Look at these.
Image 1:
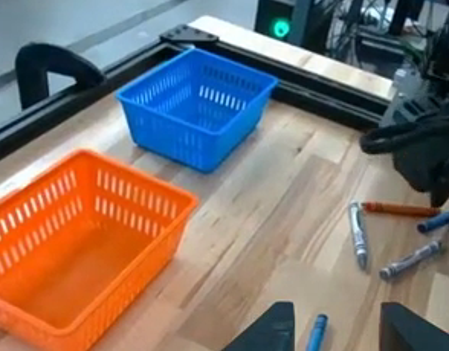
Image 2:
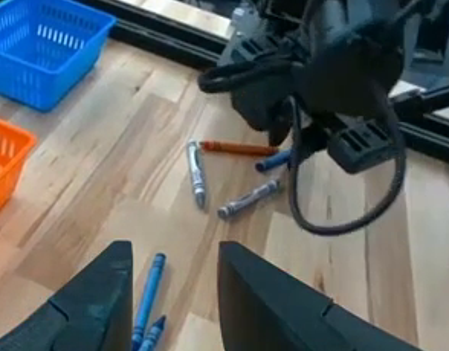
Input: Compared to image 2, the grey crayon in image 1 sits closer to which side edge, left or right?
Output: Right.
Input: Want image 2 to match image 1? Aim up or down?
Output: Up.
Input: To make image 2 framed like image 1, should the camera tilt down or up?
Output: Up.
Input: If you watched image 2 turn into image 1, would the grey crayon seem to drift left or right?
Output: Right.
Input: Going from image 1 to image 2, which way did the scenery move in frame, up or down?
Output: Up.
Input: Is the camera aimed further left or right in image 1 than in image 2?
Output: Left.
